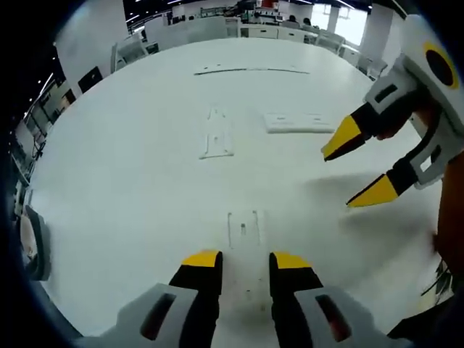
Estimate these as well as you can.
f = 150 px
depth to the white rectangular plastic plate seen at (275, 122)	19.7 cm
